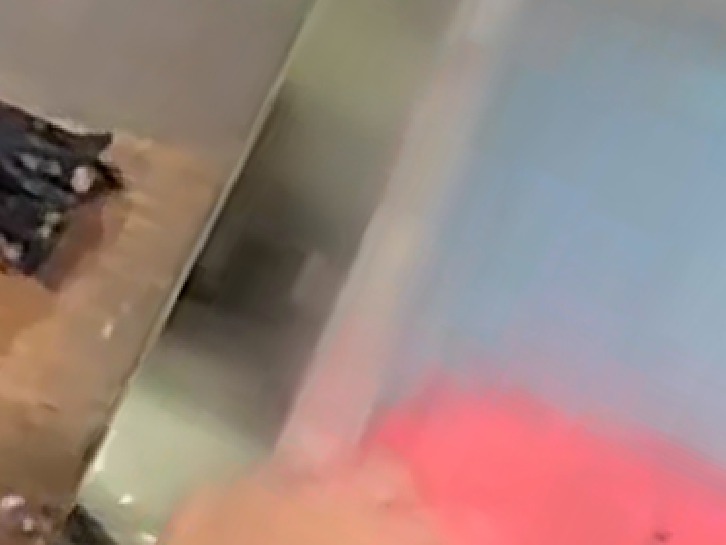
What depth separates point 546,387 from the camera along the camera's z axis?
2.436ft

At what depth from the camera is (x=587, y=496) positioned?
717 millimetres

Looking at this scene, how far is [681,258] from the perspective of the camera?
2.589 ft

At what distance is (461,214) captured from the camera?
77.3 cm

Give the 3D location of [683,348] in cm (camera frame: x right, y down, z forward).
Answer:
(14.8, 3.5, 76.4)

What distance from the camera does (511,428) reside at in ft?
2.393

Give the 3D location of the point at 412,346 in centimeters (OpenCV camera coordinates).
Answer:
(2.2, 3.4, 73.6)

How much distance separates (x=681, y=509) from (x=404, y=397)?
0.423 feet

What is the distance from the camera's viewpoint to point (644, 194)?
2.638 ft

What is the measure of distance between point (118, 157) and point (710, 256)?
296mm

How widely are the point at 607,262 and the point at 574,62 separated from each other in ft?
0.370

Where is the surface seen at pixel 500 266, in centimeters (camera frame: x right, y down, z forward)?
(6.5, -0.3, 76.7)

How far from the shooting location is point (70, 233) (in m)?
0.772

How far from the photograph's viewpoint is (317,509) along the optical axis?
1.833ft

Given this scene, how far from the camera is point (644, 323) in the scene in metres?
0.767

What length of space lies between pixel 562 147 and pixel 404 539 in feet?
0.994
